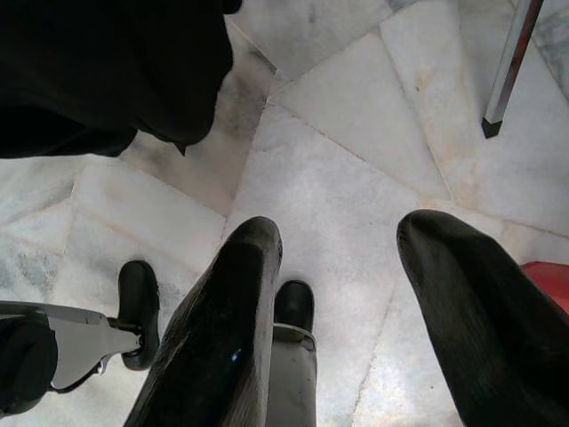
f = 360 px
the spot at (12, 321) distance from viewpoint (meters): 0.319
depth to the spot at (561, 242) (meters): 0.602
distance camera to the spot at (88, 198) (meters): 0.664
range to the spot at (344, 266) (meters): 0.630
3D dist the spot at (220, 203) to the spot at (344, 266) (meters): 0.248
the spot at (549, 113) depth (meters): 0.603
